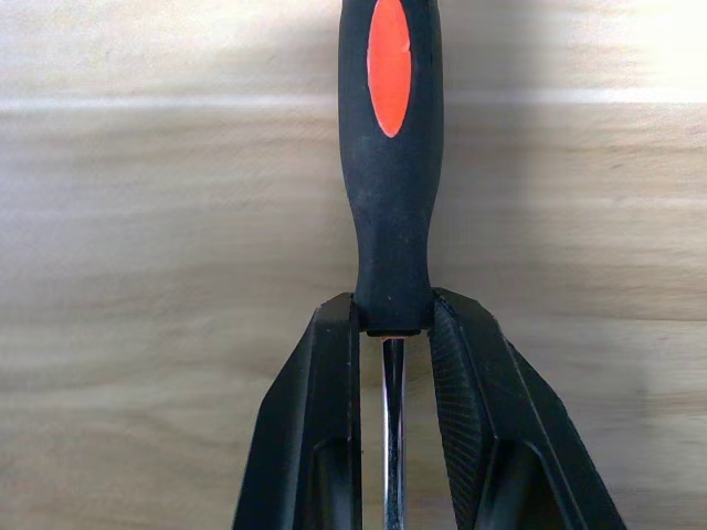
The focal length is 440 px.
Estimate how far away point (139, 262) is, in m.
0.11
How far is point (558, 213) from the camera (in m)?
0.11
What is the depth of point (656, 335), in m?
0.10
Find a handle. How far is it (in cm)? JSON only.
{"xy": [391, 105], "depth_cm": 8.7}
